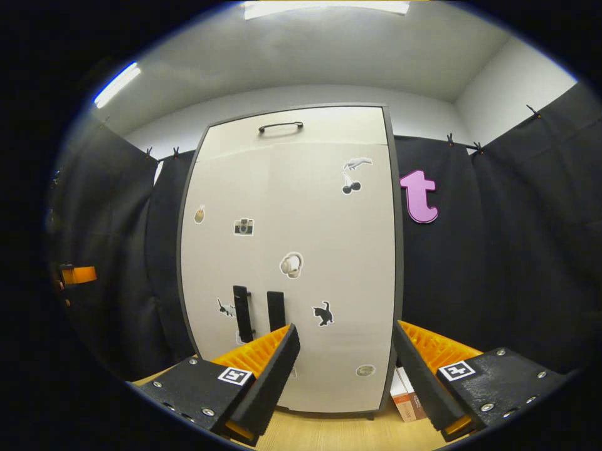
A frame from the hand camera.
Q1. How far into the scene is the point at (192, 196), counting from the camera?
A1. Estimated at 489 mm.

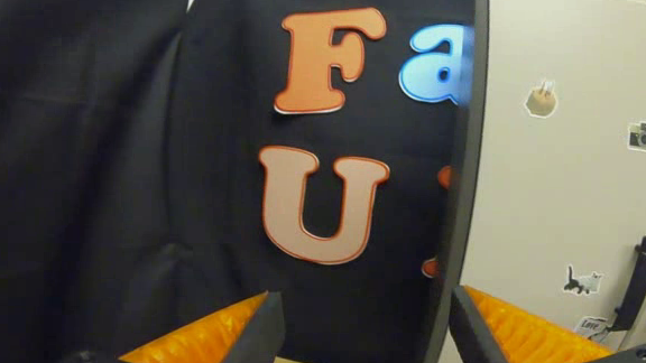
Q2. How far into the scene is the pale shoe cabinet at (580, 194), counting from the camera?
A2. Estimated at 376 mm.

